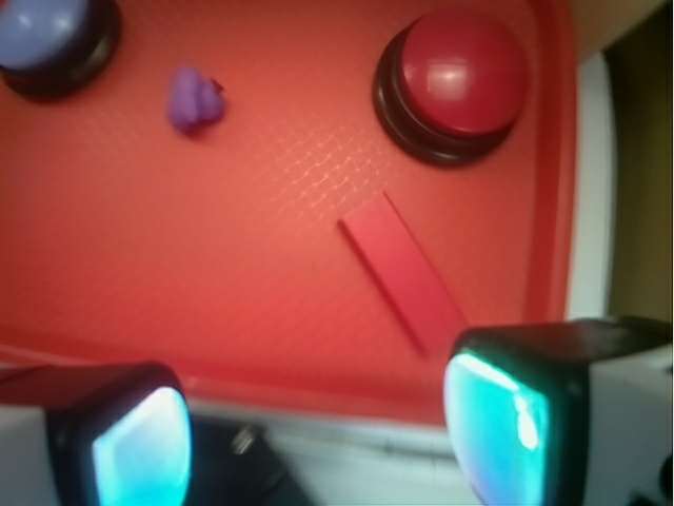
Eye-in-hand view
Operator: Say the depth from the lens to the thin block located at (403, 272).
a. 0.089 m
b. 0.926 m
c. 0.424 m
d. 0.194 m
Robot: d.
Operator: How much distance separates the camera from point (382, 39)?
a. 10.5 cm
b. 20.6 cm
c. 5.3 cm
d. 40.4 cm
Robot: b.
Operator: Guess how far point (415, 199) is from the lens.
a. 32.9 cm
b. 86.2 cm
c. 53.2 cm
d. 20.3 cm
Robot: d.
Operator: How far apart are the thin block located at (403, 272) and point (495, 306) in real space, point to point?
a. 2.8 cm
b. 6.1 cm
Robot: b.
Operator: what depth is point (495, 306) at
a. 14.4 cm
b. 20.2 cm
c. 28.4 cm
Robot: b.
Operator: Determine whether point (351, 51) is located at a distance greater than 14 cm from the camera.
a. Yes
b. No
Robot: a.
